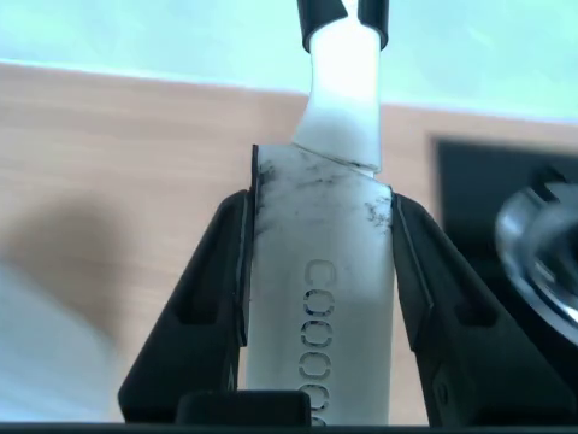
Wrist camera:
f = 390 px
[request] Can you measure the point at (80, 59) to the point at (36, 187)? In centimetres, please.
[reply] 21.3 centimetres
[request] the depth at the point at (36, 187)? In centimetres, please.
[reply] 53.6 centimetres
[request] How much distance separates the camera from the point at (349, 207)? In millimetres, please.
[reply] 129 millimetres
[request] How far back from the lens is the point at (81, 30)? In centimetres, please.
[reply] 56.4 centimetres
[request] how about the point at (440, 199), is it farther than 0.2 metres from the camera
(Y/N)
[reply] Y
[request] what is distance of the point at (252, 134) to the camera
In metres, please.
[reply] 0.580 metres
